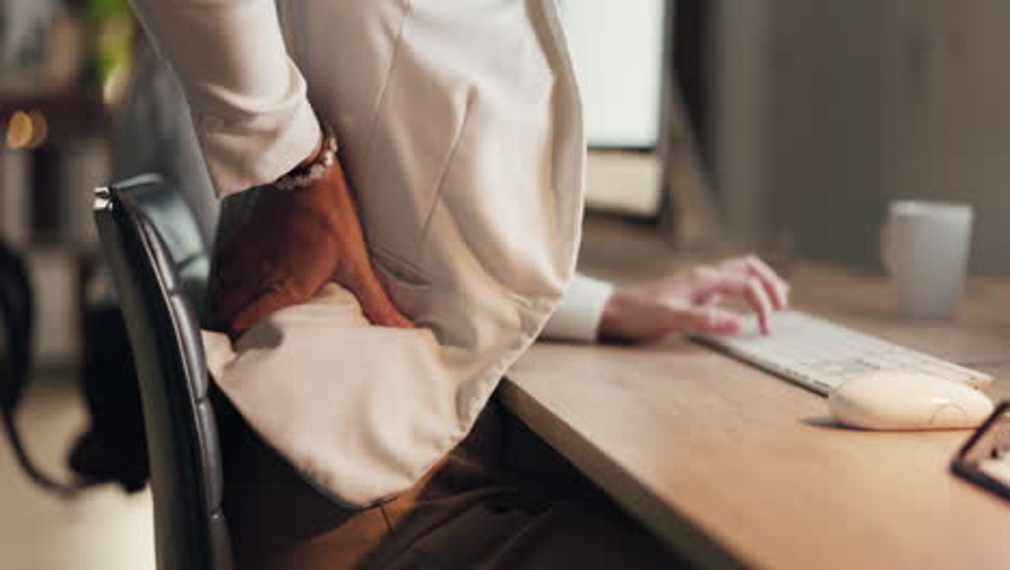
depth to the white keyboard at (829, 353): 142.3 centimetres
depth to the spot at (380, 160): 133.8 centimetres
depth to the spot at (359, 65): 132.4 centimetres
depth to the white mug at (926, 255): 169.3 centimetres
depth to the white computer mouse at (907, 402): 118.8 centimetres
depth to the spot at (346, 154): 136.5 centimetres
